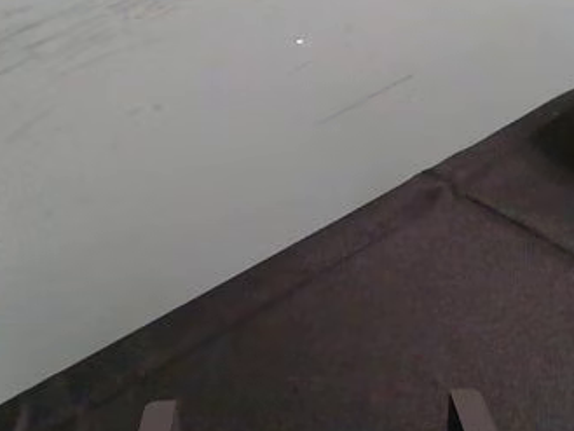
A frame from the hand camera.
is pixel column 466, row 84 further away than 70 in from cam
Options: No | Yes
No
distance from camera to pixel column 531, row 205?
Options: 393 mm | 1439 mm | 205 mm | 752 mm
393 mm
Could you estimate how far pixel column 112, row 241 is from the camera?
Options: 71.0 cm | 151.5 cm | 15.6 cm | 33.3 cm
71.0 cm
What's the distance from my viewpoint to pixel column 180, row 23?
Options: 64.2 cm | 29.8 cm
64.2 cm
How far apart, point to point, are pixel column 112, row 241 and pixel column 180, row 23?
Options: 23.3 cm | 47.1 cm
23.3 cm
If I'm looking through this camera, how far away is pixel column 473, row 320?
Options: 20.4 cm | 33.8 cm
33.8 cm
